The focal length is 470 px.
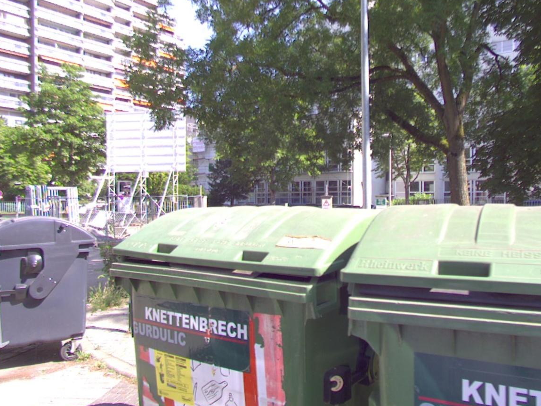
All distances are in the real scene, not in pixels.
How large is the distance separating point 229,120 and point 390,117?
28.8 feet

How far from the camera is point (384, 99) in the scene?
1492 centimetres

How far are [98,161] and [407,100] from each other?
2468 centimetres

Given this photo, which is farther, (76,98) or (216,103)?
(76,98)

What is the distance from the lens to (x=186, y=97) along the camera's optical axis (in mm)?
9022

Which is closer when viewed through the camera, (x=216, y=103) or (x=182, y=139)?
(x=216, y=103)

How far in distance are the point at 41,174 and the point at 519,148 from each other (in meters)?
54.8

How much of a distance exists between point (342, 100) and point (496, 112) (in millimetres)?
6908

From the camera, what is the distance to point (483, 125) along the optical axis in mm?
17195

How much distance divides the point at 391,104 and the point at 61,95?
25569 millimetres

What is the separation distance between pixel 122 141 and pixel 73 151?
10.1m

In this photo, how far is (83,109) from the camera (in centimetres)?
3387

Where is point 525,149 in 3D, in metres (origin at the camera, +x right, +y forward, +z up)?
(7.73, 13.64, 1.58)

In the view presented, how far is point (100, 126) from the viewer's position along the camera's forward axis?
1311 inches

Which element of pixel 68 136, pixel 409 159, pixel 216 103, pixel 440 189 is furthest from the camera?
pixel 409 159

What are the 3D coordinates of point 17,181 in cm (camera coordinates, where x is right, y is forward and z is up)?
(-2766, 5406, 229)

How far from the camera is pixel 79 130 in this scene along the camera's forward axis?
3302 cm

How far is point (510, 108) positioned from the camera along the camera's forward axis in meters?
19.0

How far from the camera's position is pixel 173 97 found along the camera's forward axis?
9216mm

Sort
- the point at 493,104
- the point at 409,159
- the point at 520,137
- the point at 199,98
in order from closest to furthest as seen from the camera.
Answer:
1. the point at 199,98
2. the point at 520,137
3. the point at 493,104
4. the point at 409,159

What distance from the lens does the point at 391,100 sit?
45.7ft

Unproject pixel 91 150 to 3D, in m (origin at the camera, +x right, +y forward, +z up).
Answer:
(-13.17, 35.89, 3.79)

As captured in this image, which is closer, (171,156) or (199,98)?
(199,98)
